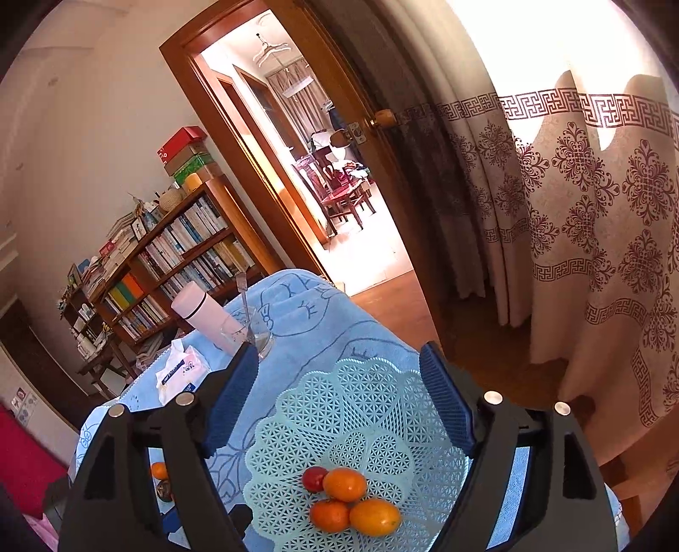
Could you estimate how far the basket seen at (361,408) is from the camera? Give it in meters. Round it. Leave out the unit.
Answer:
0.25
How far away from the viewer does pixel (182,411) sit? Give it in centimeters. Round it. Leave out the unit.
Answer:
6
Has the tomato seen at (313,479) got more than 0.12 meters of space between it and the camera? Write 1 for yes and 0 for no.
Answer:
1
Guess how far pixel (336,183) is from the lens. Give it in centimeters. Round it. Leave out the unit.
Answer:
302
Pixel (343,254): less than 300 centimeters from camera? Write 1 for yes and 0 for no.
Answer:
1
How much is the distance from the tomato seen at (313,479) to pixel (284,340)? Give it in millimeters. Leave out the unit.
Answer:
253
